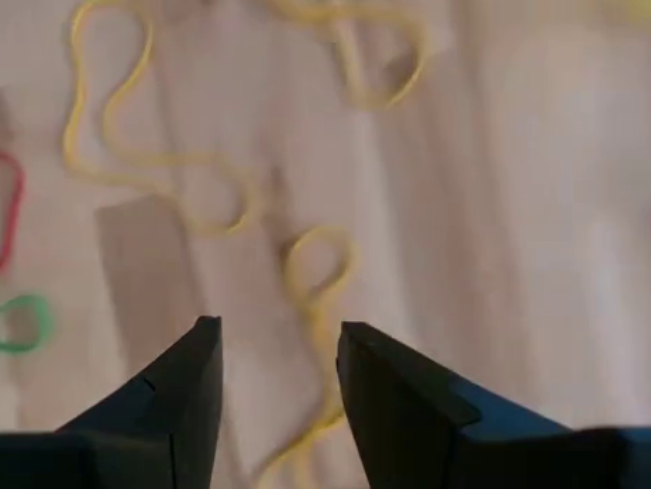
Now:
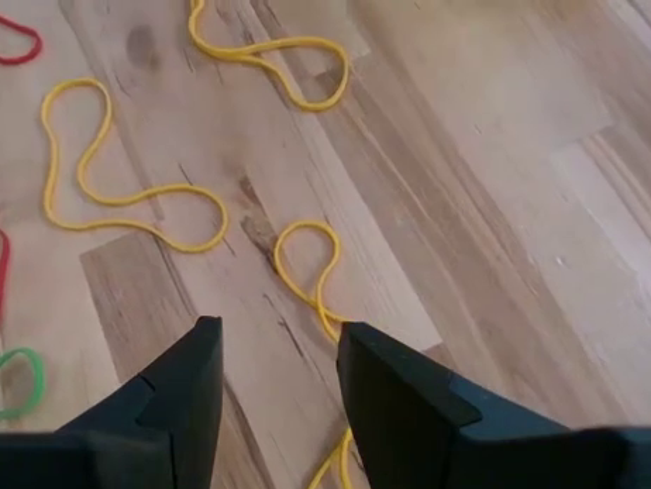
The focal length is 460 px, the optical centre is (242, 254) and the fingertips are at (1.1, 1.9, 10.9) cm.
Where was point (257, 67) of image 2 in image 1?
[325, 36]
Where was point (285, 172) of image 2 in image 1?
[321, 169]
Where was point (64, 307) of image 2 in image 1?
[73, 260]
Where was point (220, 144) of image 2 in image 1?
[261, 120]
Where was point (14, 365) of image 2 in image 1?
[21, 306]
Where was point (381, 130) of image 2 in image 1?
[431, 141]
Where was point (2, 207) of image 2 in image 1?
[17, 134]
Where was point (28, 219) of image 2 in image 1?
[45, 154]
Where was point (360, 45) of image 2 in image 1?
[442, 36]
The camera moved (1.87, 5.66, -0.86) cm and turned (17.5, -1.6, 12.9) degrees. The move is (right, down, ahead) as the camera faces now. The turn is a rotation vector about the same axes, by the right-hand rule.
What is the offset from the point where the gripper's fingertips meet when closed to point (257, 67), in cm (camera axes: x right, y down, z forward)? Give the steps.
In image 1: (325, 36)
Lens distortion: small
Corrected for the turn = (325, 36) rotated by (-17.5, 1.6, -12.9) degrees = (299, 176)
Disparity in y = 176 - 67 = 109 px
Pixels from centre = 176 - 254 = -78 px
Depth = (focal length * move down - pixels from centre * move ahead) / disparity = (460 * 5.66 - (-78) * (-0.86)) / 109 = (2603.6 - 67.08) / 109 = 2536.52 / 109 = 23.3 cm
Right of the camera = (x - centre x) * depth / focal length = (257 - 242) * 23.3 / 460 = 0.8 cm
Down from the camera = (y - centre y) * depth / focal length = (67 - 254) * 23.3 / 460 = -9.5 cm
Offset = (right, down, depth) - fingertips = (0.8, -9.5, 23.3) - (1.1, 1.9, 10.9) = (-0.3, -11.4, 12.4) cm
Between the fingers? no
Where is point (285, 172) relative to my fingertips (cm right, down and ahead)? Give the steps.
In image 1: (321, 169)
Lens distortion: small
Corrected for the turn = (321, 169) rotated by (-17.5, 1.6, -12.9) degrees = (328, 293)
Disparity in y = 293 - 172 = 121 px
Pixels from centre = 293 - 254 = 39 px
Depth = (focal length * move down - pixels from centre * move ahead) / disparity = (460 * 5.66 - 39 * (-0.86)) / 121 = (2603.6 - (-33.54)) / 121 = 2637.14 / 121 = 21.8 cm
Right of the camera = (x - centre x) * depth / focal length = (285 - 242) * 21.8 / 460 = 2.0 cm
Down from the camera = (y - centre y) * depth / focal length = (172 - 254) * 21.8 / 460 = -3.9 cm
Offset = (right, down, depth) - fingertips = (2.0, -3.9, 21.8) - (1.1, 1.9, 10.9) = (0.9, -5.8, 10.9) cm
Between the fingers? no
